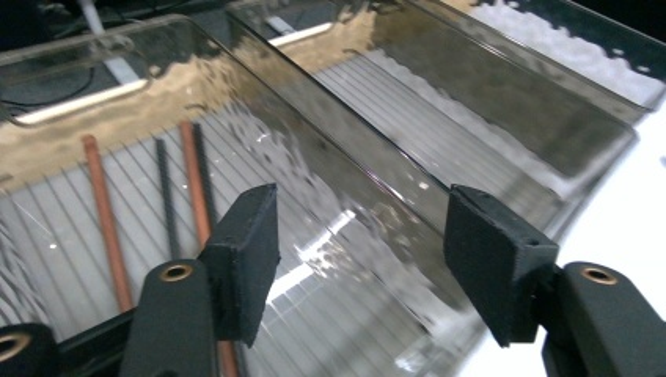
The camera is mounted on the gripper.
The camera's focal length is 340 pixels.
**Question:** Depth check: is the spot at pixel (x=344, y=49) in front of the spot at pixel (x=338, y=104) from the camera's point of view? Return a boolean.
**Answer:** false

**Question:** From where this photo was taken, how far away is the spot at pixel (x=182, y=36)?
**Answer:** The camera is 23.7cm from the spot at pixel (x=182, y=36).

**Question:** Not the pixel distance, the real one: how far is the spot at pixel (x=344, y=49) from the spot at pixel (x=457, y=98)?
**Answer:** Around 12.9cm.

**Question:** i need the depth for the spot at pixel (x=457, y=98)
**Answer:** That's 32.5cm.

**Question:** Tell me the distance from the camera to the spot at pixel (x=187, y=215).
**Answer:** Somewhere near 22.2cm.

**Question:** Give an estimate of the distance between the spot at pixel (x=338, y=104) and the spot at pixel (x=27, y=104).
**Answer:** I'd say 18.8cm.

